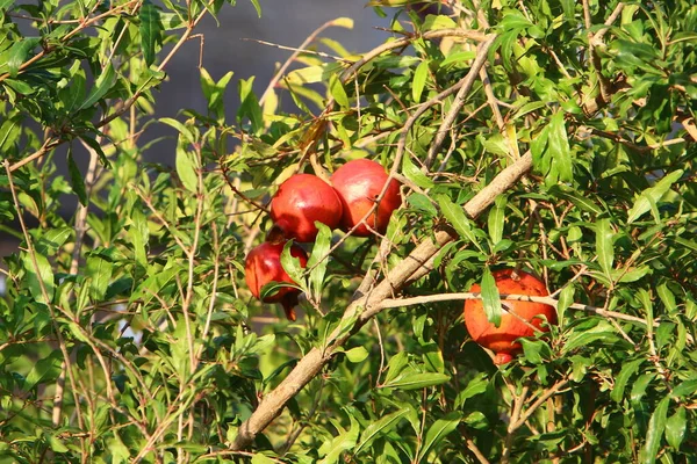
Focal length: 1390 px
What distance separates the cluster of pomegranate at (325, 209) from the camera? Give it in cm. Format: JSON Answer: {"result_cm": 131.6}
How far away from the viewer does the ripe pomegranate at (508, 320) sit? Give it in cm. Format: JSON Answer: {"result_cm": 123.7}
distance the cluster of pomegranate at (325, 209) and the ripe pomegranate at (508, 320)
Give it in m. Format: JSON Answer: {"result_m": 0.208}
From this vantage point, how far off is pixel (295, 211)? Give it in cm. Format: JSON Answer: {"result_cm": 130.7}
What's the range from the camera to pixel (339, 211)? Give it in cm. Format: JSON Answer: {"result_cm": 133.2}
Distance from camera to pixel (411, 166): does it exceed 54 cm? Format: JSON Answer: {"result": true}
